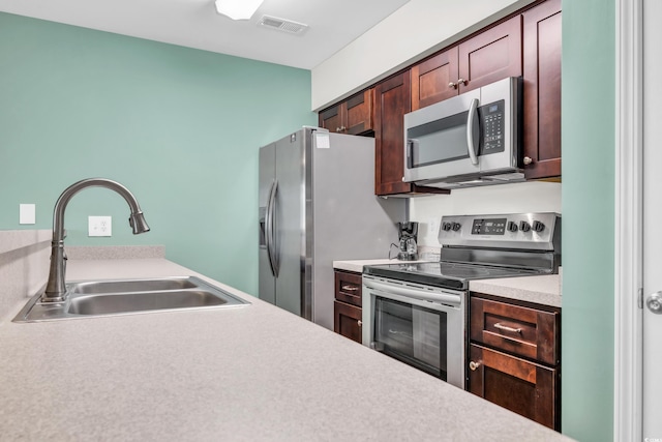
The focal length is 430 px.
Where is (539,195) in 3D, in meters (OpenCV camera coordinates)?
(1.08, -0.13, 2.25)

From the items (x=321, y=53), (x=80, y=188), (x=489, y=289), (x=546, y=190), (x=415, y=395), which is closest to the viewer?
(x=415, y=395)

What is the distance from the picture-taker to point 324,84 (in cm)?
357

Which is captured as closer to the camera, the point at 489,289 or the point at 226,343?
the point at 226,343

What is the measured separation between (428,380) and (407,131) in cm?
220

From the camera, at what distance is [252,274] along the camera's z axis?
3475mm

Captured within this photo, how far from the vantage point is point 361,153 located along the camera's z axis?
2.96 metres

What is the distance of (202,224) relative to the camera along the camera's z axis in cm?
329

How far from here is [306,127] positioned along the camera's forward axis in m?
2.81

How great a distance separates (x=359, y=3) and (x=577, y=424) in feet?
7.87

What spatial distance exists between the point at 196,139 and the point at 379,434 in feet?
10.4

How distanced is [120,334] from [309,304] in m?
1.96

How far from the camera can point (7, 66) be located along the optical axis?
107 inches

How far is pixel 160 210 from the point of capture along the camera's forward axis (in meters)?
3.14

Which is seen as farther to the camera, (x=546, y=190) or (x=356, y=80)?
(x=356, y=80)

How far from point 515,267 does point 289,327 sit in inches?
66.0

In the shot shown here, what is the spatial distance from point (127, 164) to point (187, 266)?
0.84m

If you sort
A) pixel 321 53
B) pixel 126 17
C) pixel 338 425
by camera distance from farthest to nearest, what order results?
pixel 321 53
pixel 126 17
pixel 338 425

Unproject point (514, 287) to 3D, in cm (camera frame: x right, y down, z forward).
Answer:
(70, 25, 166)

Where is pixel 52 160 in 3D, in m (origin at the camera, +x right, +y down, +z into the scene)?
(-1.81, -0.39, 2.82)

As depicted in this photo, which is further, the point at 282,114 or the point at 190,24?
the point at 282,114

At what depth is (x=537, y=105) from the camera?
1936 mm

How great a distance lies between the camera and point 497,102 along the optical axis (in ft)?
6.67
